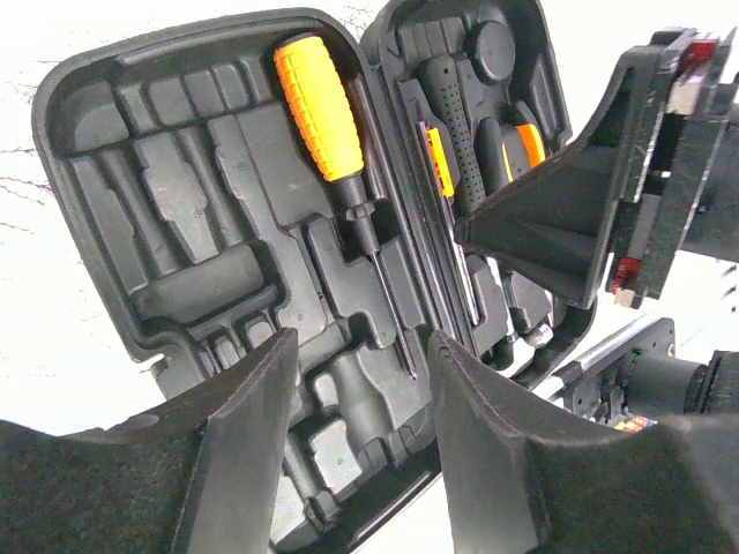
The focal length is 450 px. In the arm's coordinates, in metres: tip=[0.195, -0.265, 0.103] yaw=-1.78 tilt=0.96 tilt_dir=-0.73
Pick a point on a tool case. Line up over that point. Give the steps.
Tool case: pixel (216, 245)
Where the gripper would land: (275, 312)
Offset right in the image ≈ -0.026 m
Offset up in the image ≈ 0.031 m
Image right, in the arm's axes = (cos(yaw), sin(yaw)) = (cos(-1.78), sin(-1.78)) = (-0.208, -0.978)
Image up, in the arm's axes = (-sin(yaw), cos(yaw)) = (0.978, -0.208)
Move = offset right × image right + offset up × image up = -0.026 × (-0.208, -0.978) + 0.031 × (0.978, -0.208) = (0.036, 0.019) m
New position = tip + move = (0.195, -0.265) + (0.036, 0.019) = (0.231, -0.246) m
Length of the move = √(0.036² + 0.019²) = 0.041 m
Lined up before moving (within 0.02 m)? 0.041 ≥ 0.02, so no
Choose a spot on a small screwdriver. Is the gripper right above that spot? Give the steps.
Small screwdriver: pixel (308, 77)
Where the gripper would land: (275, 312)
Offset right in the image ≈ 0.013 m
Offset up in the image ≈ 0.105 m
Image right, in the arm's axes = (cos(yaw), sin(yaw)) = (cos(-1.78), sin(-1.78)) = (-0.208, -0.978)
Image up, in the arm's axes = (-sin(yaw), cos(yaw)) = (0.978, -0.208)
Move = offset right × image right + offset up × image up = 0.013 × (-0.208, -0.978) + 0.105 × (0.978, -0.208) = (0.100, -0.035) m
New position = tip + move = (0.195, -0.265) + (0.100, -0.035) = (0.295, -0.300) m
Length of the move = √(0.100² + (-0.035)²) = 0.106 m
Lined up (within 0.02 m)? 0.106 ≥ 0.02, so no
